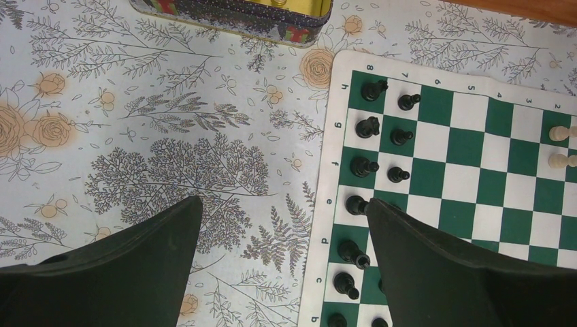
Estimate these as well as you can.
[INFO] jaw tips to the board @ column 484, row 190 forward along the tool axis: 9.4 cm
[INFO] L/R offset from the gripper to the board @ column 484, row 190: 20.4 cm right
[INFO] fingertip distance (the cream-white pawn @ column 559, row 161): 32.9 cm
